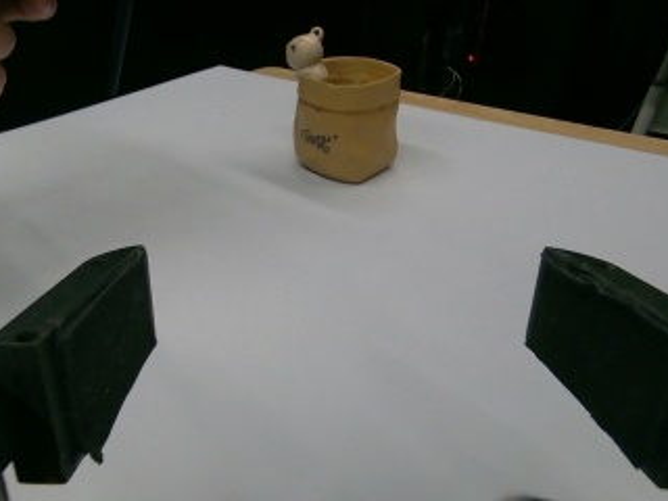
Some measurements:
Looking through the camera, the spot at pixel (479, 124) is about 45.5 cm away.
Along the camera's viewing axis, the spot at pixel (13, 230) is 31.0 cm out.
The nearer to the camera, of the spot at pixel (472, 347) and the spot at pixel (295, 172), is the spot at pixel (472, 347).
The depth at the spot at pixel (117, 364) is 7.8 cm.
Comparing the spot at pixel (470, 456) with the spot at pixel (376, 213), the object at greater depth is the spot at pixel (376, 213).
The real-world distance between the spot at pixel (472, 347) and the spot at pixel (470, 456) is approximately 5.7 cm.
The 3D distance between the spot at pixel (295, 172) and the spot at pixel (479, 124) comes to 20.0 cm.
